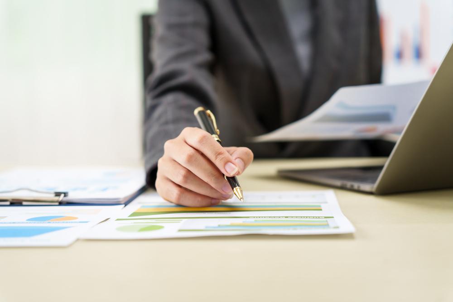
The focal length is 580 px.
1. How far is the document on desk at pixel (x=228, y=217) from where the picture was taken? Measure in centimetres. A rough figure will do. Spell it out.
Fifty-nine centimetres.
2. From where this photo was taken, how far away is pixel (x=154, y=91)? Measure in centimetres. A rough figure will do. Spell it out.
Ninety-one centimetres.
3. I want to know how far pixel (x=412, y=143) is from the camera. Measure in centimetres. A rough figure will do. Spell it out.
Sixty-four centimetres.
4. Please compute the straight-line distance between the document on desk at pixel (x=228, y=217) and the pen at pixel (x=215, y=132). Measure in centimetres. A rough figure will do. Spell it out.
Fifteen centimetres.
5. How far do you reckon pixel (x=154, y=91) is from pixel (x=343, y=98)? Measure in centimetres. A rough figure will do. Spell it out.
Thirty-four centimetres.
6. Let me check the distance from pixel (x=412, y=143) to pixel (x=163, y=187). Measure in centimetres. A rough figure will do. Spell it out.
Twenty-eight centimetres.
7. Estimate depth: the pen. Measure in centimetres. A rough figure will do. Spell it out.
Seventy-one centimetres.
